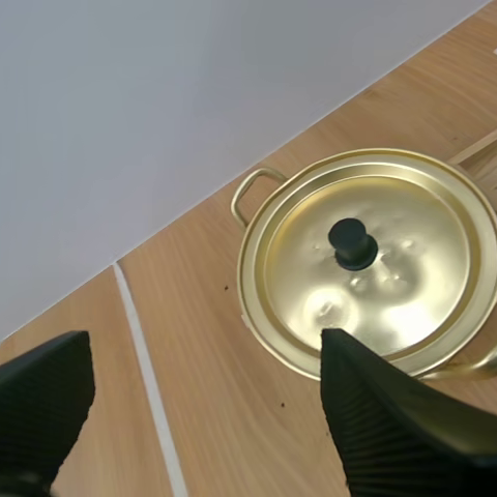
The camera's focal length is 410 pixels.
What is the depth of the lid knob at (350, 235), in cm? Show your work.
Physical size: about 3.4 cm
Opposite edges: (344, 218), (362, 268)
Size in pixels = sqrt((362 - 344)^2 + (268 - 218)^2) = 53 px
Distance from the camera = focal length * physical size / size in pixels = 410 * 3.4 / 53 = 26.3 cm
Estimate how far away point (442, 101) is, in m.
0.382
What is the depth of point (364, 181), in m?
0.295
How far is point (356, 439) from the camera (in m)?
0.085
